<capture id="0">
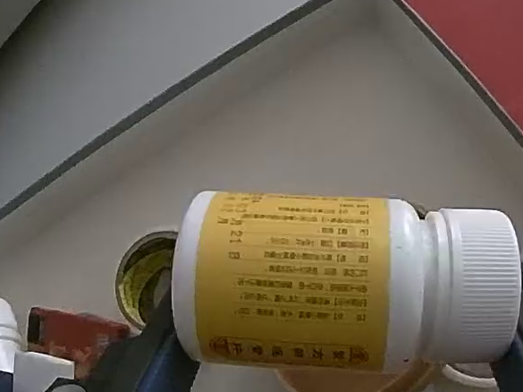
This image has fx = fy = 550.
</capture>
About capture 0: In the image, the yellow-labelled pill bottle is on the right.
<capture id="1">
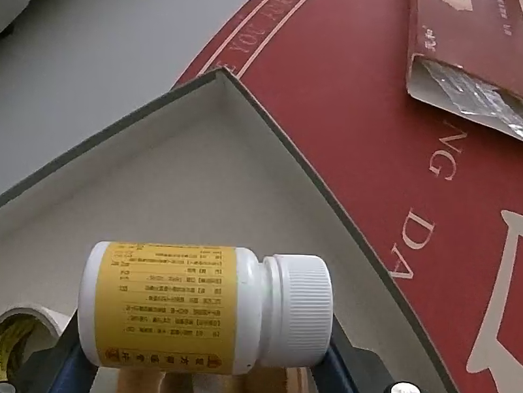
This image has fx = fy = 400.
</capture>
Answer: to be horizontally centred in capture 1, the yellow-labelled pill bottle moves right.
